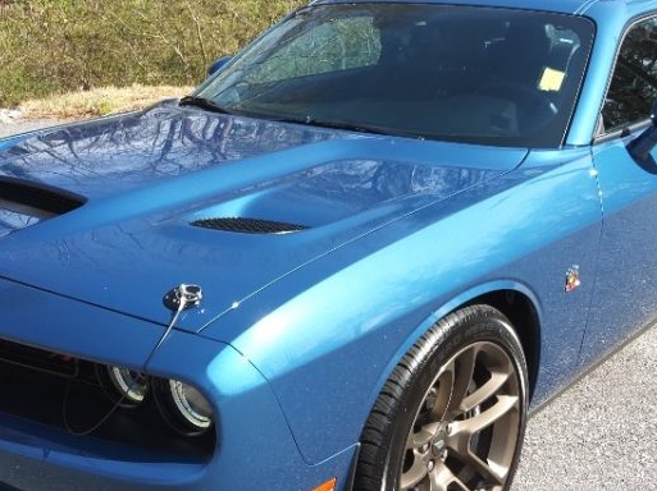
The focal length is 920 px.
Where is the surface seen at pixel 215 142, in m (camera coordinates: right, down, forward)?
(-0.37, -0.34, 3.03)

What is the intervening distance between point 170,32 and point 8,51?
198 centimetres

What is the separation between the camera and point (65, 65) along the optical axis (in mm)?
11564

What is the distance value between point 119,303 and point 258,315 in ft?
0.97

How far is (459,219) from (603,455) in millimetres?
1216

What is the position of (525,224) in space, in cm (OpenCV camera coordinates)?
(54, -6, 253)

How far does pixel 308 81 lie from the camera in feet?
11.7

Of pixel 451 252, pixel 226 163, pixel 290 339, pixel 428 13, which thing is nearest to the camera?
pixel 290 339

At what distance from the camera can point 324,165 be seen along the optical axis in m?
2.77

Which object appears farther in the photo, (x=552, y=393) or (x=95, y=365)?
(x=552, y=393)

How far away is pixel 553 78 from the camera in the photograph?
315cm

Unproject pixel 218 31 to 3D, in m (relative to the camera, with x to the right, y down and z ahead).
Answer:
(-1.37, -2.66, 11.32)

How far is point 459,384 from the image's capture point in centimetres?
240

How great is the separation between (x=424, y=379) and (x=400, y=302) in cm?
21

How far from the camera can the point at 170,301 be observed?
1889 mm

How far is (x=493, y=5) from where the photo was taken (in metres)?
3.50

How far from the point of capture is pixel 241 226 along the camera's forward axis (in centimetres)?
227

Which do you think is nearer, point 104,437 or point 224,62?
point 104,437

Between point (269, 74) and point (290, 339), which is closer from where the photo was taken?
point (290, 339)

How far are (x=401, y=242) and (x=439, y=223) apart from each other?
17 centimetres

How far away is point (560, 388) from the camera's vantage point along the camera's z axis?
9.74 feet

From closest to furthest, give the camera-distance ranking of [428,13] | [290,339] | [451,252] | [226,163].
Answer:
[290,339]
[451,252]
[226,163]
[428,13]

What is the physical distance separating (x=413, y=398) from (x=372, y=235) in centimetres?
39
